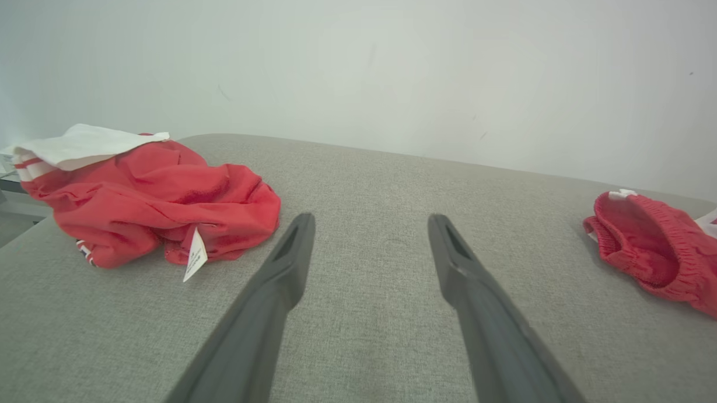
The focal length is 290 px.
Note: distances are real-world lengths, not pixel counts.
Operator: how far point x=240, y=361 from point x=350, y=177
Robot: About 320mm.
Operator: the depth at point x=261, y=380?
Robot: About 62mm.
Operator: How far apart are point x=91, y=140 and point x=141, y=160 in real space, point to point?
Robot: About 54mm.
Operator: Compare point x=555, y=343 with point x=91, y=140: which one is closer to the camera?
Robot: Point x=555, y=343.
Operator: So how far away from us is point x=300, y=379 in this picture?
Robot: About 172mm.
